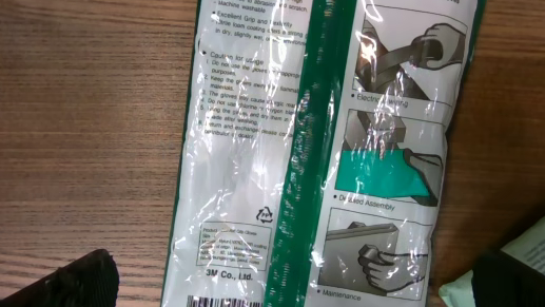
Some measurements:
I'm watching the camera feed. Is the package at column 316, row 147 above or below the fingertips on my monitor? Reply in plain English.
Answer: The package at column 316, row 147 appears above the fingertips in the photo.
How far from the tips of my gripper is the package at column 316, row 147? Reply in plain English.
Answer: Distance is 0.075 m.
